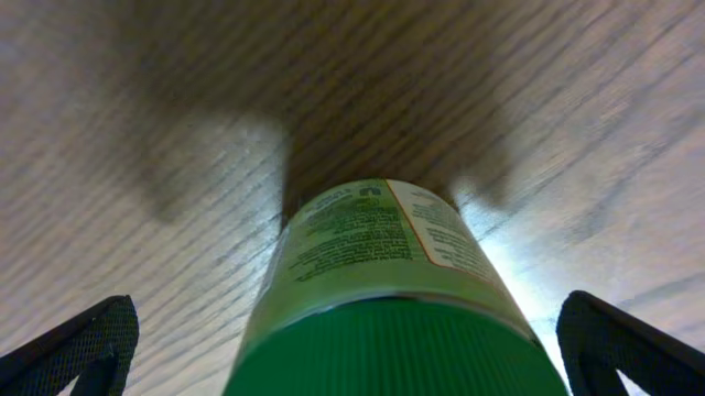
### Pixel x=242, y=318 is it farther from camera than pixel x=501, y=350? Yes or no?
yes

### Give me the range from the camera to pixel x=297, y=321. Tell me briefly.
That's 6.2 centimeters.

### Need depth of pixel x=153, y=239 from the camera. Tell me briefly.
The depth is 12.4 centimeters.

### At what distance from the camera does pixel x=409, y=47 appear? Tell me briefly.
It's 10.0 centimeters away.

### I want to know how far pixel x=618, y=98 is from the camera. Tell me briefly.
Estimated at 10.5 centimeters.

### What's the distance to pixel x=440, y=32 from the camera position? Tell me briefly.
Approximately 9.8 centimeters.

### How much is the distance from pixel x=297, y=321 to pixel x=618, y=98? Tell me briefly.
Roughly 11.1 centimeters in a straight line.

